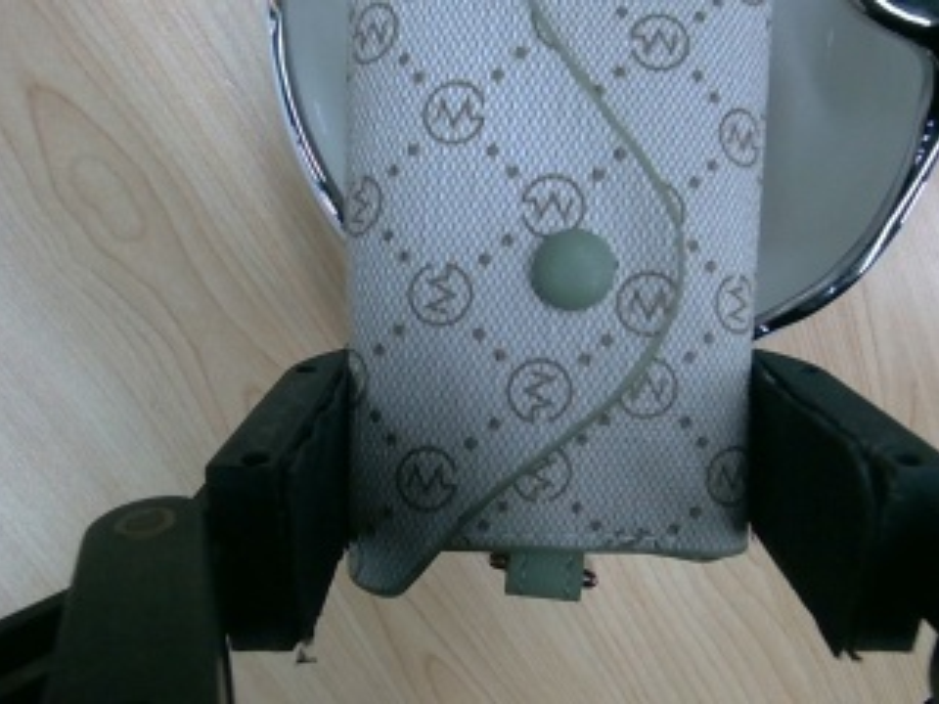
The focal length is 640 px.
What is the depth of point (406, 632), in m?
0.225
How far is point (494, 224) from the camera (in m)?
0.080
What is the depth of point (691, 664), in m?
0.263
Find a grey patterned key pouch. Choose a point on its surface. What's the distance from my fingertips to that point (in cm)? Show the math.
Where the fingertips would meet: pixel (545, 388), depth ≈ 11.2 cm
Grey patterned key pouch: pixel (558, 115), depth ≈ 8.0 cm
Forward = object depth - fingertip depth = 8.0 - 11.2 = -3.2 cm
Right of the fingertips ≈ -0.1 cm
Down from the fingertips ≈ -3.6 cm
Total distance = sqrt(forward^2 + right^2 + down^2) = sqrt((-3.2)^2 + (-0.1)^2 + (-3.6)^2) = 4.8 cm
